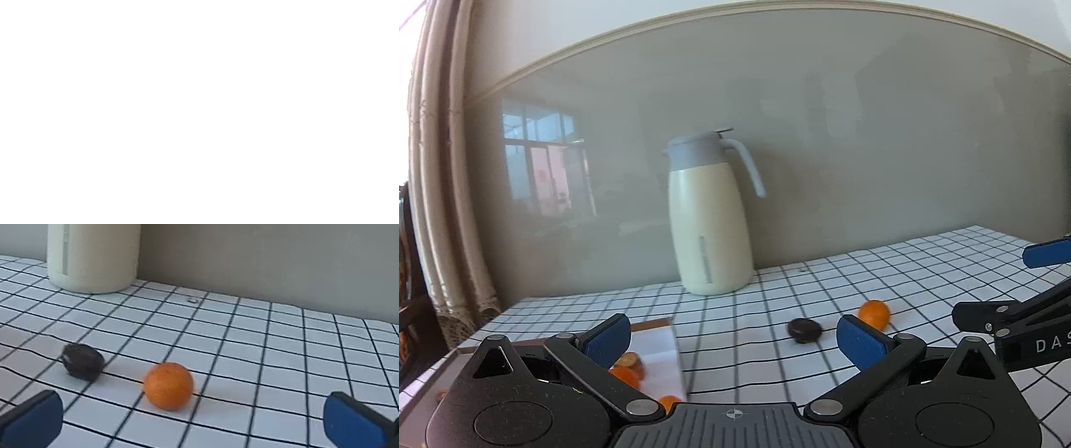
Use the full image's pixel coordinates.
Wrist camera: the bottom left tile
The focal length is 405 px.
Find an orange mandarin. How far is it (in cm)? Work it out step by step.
Position in the image: (167, 385)
Edge pixels: (142, 387), (194, 387)
Apparent size = 194 - 142 = 52 px
Actual size ≈ 4.1 cm
Depth = focal length * actual size / apparent size = 405 * 4.1 / 52 = 31.9 cm
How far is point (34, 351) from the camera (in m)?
0.375
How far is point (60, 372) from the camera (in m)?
0.350
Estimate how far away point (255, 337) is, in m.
0.470
